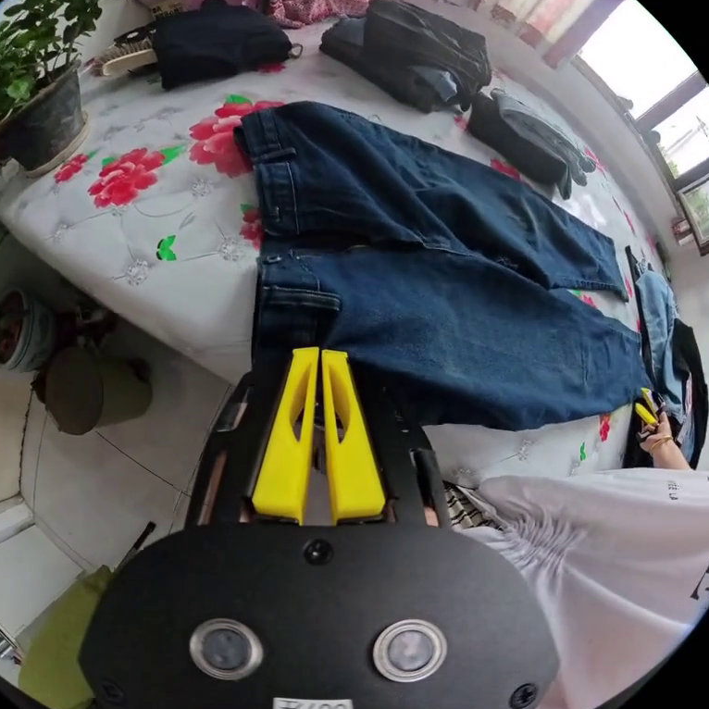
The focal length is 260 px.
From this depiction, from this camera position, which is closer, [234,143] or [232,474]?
[232,474]

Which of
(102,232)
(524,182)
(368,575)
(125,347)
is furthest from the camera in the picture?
(125,347)

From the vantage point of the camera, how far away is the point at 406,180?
296mm

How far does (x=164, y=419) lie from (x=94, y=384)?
15.22 inches

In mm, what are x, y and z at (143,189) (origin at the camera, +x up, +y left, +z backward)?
(207, 255, -213)

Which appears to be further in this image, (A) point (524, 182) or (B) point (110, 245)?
(A) point (524, 182)

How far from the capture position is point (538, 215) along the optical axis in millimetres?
375

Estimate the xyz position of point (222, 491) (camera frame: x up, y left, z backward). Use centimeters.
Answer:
(-3.8, 3.5, -5.9)

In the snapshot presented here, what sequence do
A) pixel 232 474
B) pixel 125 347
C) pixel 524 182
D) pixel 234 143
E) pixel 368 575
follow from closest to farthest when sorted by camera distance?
pixel 368 575 < pixel 232 474 < pixel 234 143 < pixel 524 182 < pixel 125 347

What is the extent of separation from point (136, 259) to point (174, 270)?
0.172 feet

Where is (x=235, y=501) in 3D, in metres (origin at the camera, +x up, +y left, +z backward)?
(-0.039, 0.030, -0.057)

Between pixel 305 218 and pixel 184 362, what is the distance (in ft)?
2.941

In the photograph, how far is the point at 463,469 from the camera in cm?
28.4

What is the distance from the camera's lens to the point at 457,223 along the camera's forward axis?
0.987ft

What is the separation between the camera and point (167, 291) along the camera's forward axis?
0.703 feet

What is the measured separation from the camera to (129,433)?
764mm

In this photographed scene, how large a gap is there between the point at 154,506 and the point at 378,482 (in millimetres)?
1208

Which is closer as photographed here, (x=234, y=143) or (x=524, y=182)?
(x=234, y=143)

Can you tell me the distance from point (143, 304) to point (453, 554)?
1.000 feet

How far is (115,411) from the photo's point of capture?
1.844 feet

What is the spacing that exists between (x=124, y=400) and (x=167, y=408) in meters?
0.238

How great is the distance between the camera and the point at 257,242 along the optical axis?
0.246m

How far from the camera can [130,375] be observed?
0.660 meters
